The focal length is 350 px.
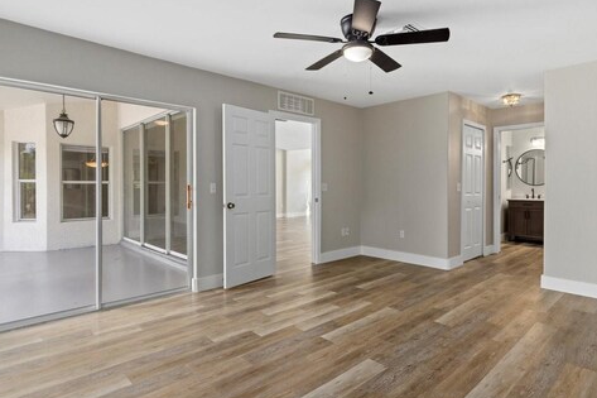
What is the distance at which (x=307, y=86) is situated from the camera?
487 centimetres

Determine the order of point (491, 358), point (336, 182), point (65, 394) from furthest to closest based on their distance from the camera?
point (336, 182) → point (491, 358) → point (65, 394)

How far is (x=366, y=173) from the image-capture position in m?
6.25

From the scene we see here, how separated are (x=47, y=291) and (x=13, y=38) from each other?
270 cm

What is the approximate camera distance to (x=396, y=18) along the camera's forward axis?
111 inches

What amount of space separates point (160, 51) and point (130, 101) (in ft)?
2.00

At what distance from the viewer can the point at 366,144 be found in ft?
20.5

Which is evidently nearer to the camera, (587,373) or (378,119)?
(587,373)

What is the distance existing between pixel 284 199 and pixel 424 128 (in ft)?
24.6

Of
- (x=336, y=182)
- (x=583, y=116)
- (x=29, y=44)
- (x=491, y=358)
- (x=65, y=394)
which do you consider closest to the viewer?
(x=65, y=394)

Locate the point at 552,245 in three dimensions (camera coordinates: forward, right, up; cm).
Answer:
(413, 304, -56)

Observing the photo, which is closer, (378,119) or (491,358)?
(491,358)

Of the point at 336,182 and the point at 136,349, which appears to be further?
the point at 336,182

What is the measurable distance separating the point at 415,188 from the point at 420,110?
1224 millimetres

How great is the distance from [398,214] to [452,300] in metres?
2.17

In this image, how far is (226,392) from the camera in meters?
2.12

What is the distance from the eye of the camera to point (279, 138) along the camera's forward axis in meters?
10.1

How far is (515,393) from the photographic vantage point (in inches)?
81.6

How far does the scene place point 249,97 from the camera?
465 centimetres

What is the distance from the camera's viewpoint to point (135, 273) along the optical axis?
4962mm

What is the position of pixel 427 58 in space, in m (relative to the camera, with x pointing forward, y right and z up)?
(3.73, 1.39, 1.51)

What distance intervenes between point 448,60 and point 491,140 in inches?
121

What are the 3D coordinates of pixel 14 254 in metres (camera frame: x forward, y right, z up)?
(6.02, -4.84, -0.94)
